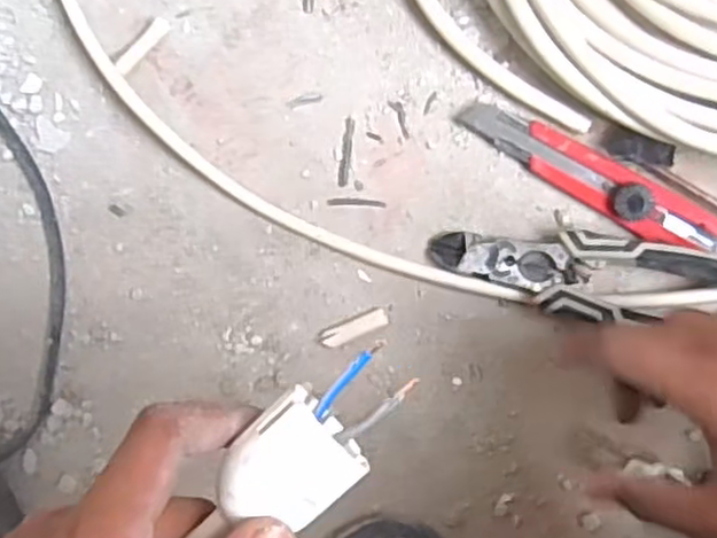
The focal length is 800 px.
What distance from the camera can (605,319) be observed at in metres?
0.432

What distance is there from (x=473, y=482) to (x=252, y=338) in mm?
162

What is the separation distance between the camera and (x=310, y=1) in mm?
471

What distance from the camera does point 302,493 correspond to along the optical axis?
249 millimetres

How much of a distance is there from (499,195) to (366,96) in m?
0.098

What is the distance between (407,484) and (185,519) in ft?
0.851

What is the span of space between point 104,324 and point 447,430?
0.747 feet

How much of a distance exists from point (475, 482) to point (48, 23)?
38.5 centimetres

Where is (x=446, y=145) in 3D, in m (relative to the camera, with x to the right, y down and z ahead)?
(0.052, -0.073, 0.469)

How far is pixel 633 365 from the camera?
32.2 cm

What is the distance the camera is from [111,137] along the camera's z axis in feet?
1.656

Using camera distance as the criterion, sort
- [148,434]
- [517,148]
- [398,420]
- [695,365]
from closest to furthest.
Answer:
[148,434] < [695,365] < [517,148] < [398,420]

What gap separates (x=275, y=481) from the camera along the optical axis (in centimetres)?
24.7

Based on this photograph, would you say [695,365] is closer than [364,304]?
Yes

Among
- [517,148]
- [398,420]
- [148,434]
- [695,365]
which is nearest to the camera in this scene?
[148,434]

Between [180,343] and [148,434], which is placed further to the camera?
[180,343]

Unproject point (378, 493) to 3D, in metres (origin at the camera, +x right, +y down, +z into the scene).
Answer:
(0.013, 0.141, 0.506)

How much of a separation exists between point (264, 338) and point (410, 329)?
92 millimetres

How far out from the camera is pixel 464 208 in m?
0.472

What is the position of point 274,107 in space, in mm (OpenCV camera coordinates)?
(-50, -98, 483)

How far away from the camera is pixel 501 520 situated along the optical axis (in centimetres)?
49.1

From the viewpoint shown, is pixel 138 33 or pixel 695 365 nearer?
pixel 695 365

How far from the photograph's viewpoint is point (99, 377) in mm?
526
